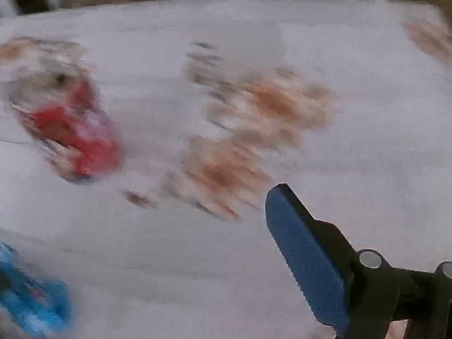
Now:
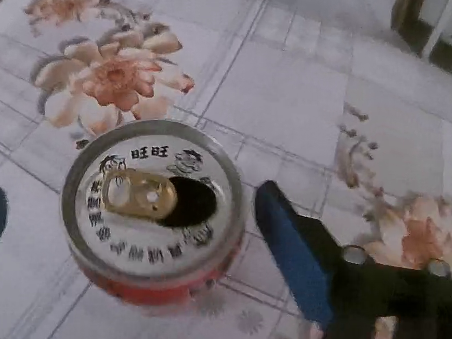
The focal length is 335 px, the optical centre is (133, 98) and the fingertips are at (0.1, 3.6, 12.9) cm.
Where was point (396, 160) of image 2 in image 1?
[236, 59]
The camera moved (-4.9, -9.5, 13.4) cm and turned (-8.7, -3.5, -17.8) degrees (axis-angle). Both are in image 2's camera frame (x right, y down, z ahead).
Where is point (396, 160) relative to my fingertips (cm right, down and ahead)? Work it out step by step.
Same point in image 1: (236, 59)
Lens distortion: too large to triangulate
Depth by eye ≈ 18.1 cm
Right of the camera ≈ 18.8 cm
Down from the camera ≈ 4.4 cm
Offset = (right, down, depth) − fingertips = (18.8, 4.4, 18.1) − (0.1, 3.6, 12.9) = (18.7, 0.8, 5.2) cm
Would the fingertips close on that exact spot? no
